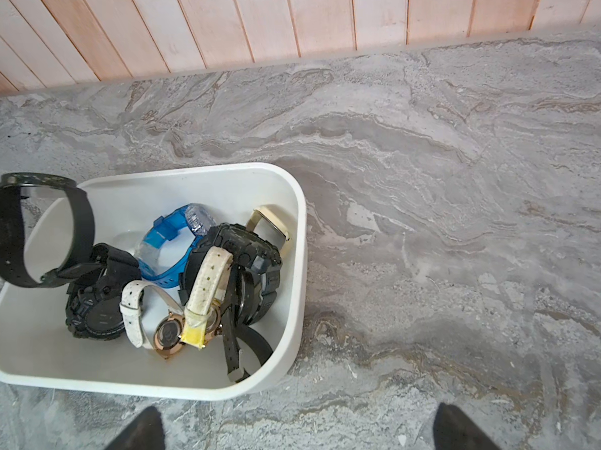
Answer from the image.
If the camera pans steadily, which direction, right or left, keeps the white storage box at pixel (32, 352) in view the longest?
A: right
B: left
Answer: B: left
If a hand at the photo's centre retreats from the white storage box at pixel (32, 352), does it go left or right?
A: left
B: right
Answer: B: right
